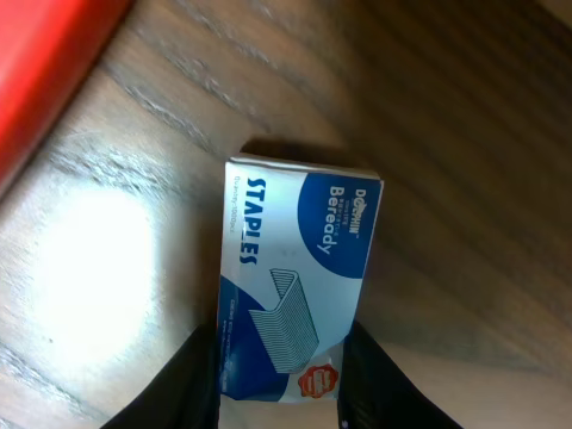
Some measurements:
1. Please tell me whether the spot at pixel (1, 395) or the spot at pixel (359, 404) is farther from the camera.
the spot at pixel (1, 395)
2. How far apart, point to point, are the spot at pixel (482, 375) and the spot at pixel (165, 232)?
approx. 9.4 centimetres
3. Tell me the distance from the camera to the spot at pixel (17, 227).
approx. 8.6 centimetres
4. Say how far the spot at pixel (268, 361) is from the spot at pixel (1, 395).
approx. 7.3 centimetres
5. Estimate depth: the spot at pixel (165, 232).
approx. 9.0 centimetres
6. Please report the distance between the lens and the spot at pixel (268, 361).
approx. 8.1 centimetres
